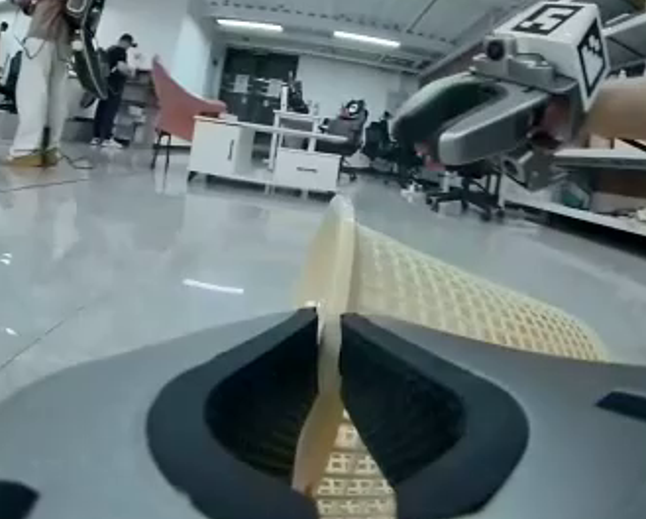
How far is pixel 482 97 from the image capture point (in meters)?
0.201

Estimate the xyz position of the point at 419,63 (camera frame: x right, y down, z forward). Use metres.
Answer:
(1.821, -3.494, 4.473)

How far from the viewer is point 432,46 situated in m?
4.307

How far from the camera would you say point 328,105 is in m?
4.579

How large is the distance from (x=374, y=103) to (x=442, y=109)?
520.1 cm

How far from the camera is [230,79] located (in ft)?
14.457

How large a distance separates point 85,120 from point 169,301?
17.625 ft

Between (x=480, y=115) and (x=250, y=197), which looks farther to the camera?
(x=250, y=197)

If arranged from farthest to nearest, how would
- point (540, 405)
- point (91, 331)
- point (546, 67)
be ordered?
point (91, 331)
point (546, 67)
point (540, 405)

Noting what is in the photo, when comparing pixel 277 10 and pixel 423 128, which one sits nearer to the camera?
pixel 423 128

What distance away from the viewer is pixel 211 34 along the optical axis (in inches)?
166.39

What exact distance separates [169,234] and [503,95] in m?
0.919

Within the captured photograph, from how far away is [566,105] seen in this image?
0.519 ft

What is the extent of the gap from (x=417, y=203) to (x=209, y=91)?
4439 mm

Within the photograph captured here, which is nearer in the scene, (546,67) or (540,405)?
(540,405)

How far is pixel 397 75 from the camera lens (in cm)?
451.2

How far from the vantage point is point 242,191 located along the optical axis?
1.833m

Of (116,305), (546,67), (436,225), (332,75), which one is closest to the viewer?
(546,67)

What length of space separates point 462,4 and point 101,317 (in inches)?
205.18

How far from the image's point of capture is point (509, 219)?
7.406ft

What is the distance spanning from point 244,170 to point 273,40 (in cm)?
390.7

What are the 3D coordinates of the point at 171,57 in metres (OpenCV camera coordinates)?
(-2.534, -3.088, 3.732)

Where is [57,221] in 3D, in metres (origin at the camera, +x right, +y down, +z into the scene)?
(-0.803, -0.059, 0.738)
